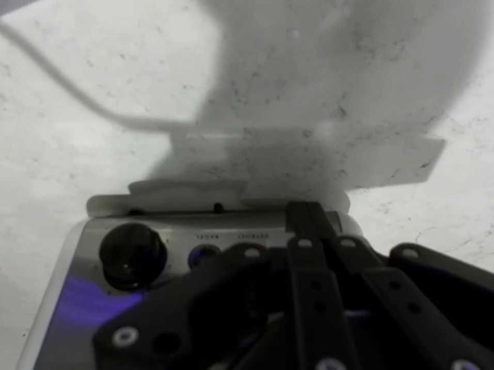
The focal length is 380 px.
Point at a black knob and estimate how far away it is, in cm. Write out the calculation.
Pixel: (132, 255)
Edge pixels: (102, 264), (166, 248)
Apparent size = sqrt((166 - 102)**2 + (264 - 248)**2) = 66 px
Physical size ~ 2.8 cm
Distance = focal length * physical size / apparent size = 380 * 2.8 / 66 = 16.1 cm
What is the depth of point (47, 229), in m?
0.24
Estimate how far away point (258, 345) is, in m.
0.09
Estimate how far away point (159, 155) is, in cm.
19.2
